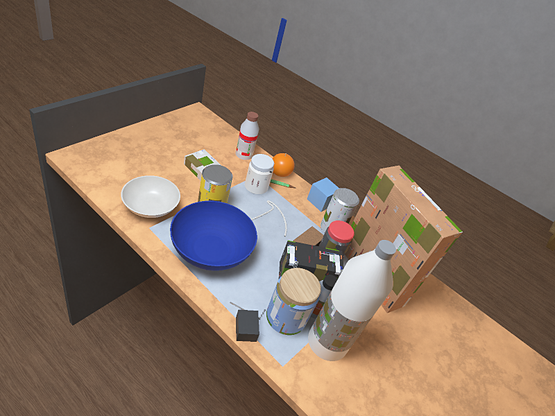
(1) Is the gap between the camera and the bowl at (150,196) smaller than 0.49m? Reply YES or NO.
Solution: NO.
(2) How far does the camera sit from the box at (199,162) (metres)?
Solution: 1.172m.
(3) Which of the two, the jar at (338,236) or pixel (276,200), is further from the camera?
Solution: Pixel (276,200).
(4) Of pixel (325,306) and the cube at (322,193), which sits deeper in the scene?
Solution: The cube at (322,193).
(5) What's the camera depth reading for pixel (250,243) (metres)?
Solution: 0.999m.
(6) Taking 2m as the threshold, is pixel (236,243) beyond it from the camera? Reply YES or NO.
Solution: NO.
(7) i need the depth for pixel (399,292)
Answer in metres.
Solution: 0.943m.
